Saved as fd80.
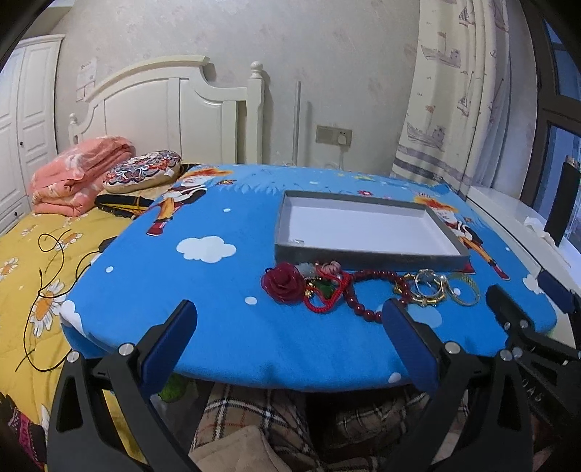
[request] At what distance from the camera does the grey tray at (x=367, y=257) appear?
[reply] 25.9 cm.
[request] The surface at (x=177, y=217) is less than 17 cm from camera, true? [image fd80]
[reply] No.
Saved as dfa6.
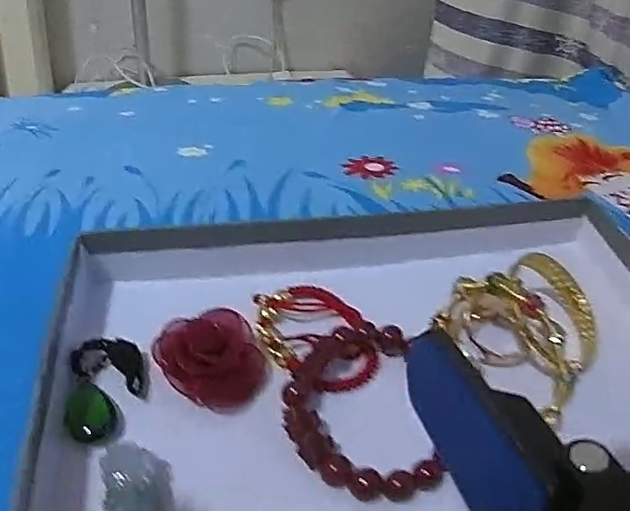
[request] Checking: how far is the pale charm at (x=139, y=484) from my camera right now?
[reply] 18.0 cm.
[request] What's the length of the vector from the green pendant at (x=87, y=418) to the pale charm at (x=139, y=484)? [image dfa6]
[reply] 4.1 cm.
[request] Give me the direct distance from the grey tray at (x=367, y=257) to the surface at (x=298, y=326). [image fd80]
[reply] 11.9 cm.
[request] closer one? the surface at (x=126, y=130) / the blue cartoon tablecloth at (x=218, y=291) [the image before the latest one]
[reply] The blue cartoon tablecloth at (x=218, y=291).
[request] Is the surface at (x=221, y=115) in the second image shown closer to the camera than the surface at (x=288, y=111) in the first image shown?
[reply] Yes.
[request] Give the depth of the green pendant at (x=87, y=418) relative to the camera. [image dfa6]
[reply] 20.6 cm.
